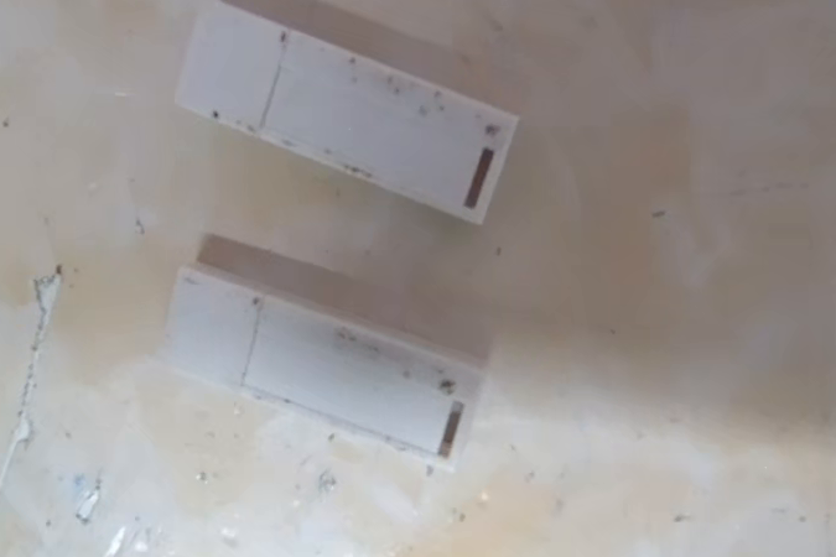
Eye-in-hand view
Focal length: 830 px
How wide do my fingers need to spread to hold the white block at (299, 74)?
roughly 1.0in
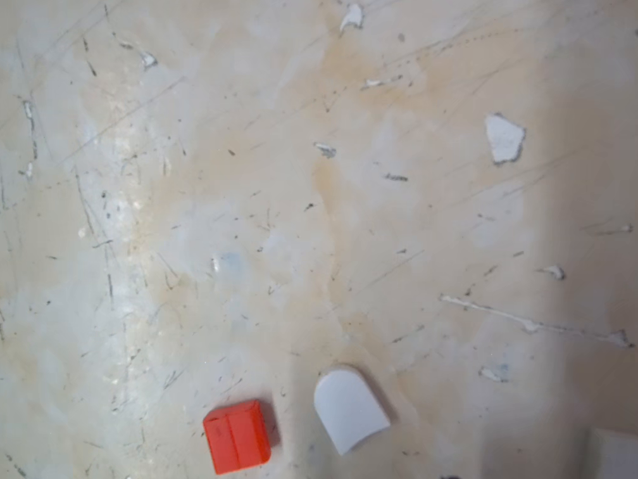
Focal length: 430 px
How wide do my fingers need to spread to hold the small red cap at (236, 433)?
roughly 0.7in
